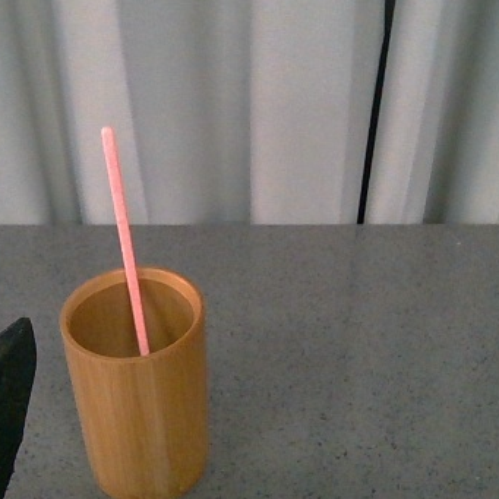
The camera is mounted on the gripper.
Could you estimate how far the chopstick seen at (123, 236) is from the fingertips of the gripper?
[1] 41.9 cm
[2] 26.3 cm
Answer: [2]
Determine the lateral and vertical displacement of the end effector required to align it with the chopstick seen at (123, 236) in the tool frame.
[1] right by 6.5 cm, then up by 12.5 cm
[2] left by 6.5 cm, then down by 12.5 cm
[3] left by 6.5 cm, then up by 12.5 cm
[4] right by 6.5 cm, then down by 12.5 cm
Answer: [2]
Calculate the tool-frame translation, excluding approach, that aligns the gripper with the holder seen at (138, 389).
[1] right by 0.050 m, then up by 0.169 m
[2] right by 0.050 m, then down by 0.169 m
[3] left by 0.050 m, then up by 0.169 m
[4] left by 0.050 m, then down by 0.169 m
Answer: [4]
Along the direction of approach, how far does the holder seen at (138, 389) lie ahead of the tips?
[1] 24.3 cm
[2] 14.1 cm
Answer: [2]
